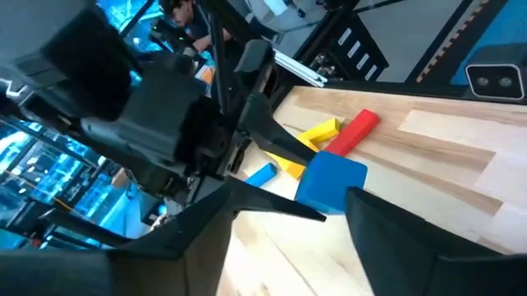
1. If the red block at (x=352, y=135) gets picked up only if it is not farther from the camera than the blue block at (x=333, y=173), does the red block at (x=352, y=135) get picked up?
no
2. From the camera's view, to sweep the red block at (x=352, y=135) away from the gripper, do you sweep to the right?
yes
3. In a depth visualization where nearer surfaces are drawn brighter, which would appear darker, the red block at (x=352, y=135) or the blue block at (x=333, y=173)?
the red block
